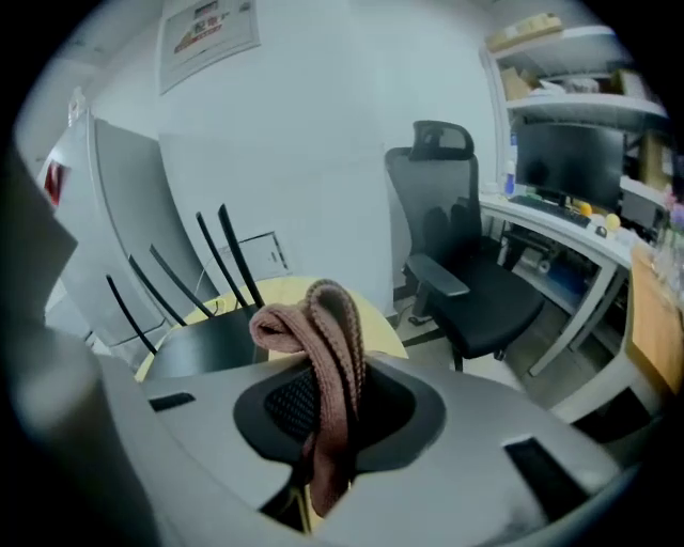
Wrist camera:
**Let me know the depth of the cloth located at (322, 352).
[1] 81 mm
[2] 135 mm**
1

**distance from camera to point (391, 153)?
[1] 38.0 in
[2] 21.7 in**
2

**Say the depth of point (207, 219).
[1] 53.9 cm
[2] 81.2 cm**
1

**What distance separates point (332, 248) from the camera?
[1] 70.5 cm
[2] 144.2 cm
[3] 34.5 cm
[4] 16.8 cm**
1

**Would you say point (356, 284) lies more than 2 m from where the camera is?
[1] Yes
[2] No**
2

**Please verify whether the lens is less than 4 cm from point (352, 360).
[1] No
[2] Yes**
1

